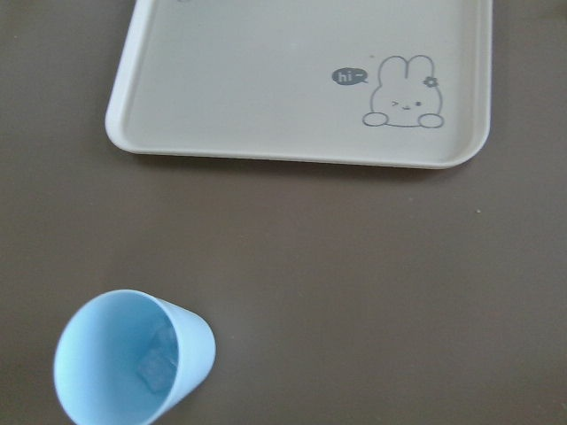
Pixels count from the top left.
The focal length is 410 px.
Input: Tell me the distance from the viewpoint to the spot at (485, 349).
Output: 26.7 centimetres
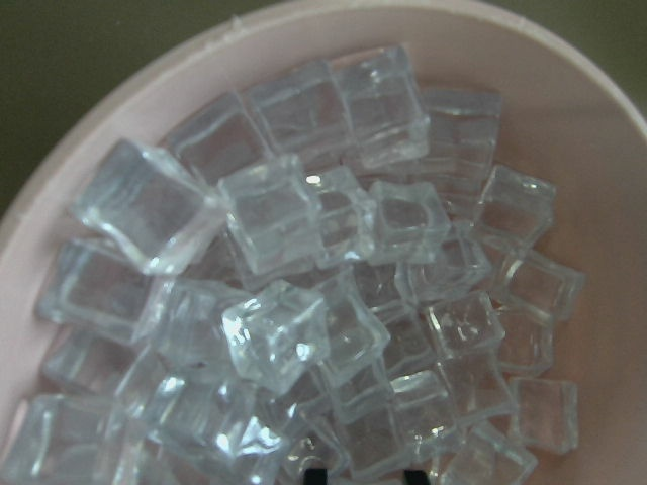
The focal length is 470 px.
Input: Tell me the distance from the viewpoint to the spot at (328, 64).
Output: 13.2 centimetres
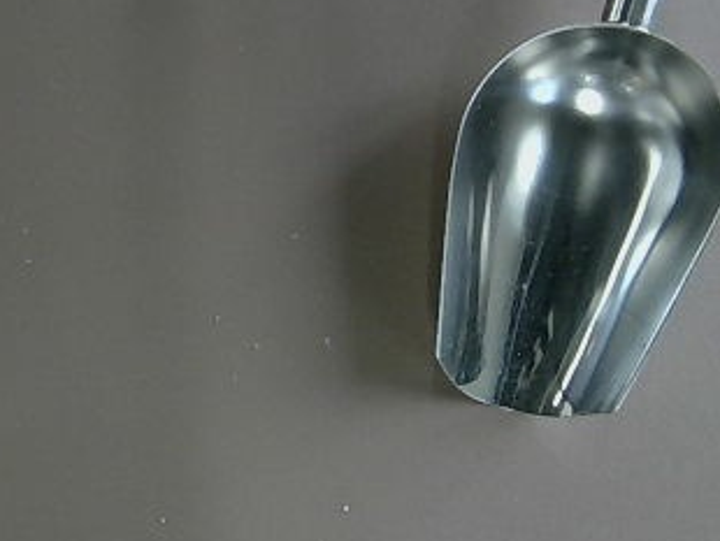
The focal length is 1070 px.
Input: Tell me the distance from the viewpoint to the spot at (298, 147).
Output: 41.9 centimetres
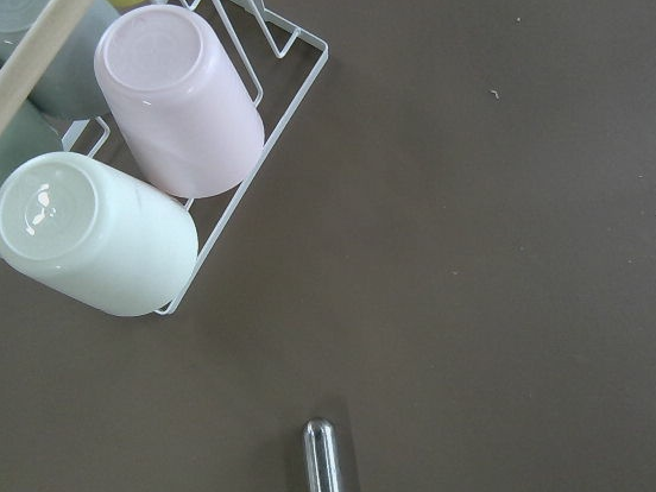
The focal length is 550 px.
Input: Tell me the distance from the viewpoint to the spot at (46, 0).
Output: 25.3 centimetres
